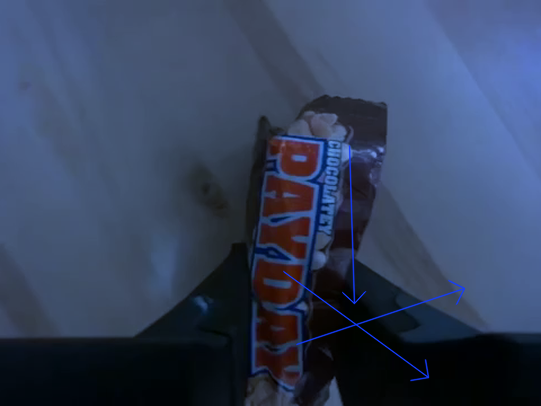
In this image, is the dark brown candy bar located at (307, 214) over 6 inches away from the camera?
no
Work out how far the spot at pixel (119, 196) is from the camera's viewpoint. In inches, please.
4.2
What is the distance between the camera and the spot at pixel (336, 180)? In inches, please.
3.0
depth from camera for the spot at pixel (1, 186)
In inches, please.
4.2
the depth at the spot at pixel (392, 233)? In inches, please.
4.4
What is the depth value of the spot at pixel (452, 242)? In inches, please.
4.5
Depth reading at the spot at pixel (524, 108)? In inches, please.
4.6
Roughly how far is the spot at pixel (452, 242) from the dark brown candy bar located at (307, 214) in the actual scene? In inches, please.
2.4
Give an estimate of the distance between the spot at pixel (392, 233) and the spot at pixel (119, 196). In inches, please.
3.3
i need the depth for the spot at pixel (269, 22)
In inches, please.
4.4
